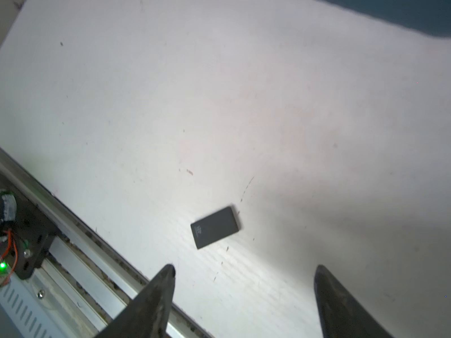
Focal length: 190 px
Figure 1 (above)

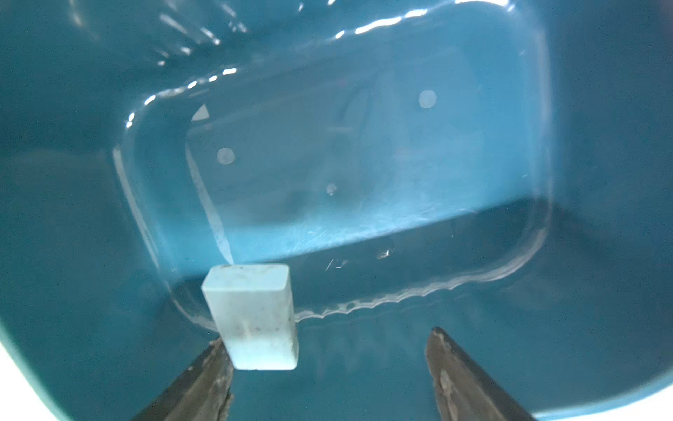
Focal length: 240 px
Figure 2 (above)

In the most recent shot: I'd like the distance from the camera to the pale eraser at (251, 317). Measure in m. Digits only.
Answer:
0.077
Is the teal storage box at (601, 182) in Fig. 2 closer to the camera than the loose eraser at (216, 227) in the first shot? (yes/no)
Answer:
yes
